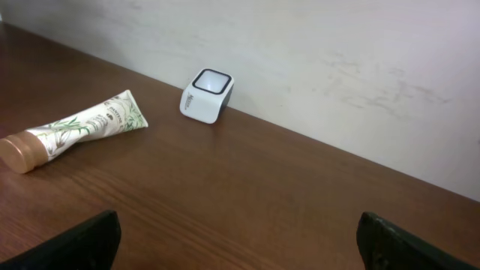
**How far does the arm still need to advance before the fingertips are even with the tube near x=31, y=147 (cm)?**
18.7

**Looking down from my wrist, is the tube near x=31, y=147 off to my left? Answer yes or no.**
yes

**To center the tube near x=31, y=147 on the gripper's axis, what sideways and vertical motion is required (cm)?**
left by 25.3, then down by 6.5

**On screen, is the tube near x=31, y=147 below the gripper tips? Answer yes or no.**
no

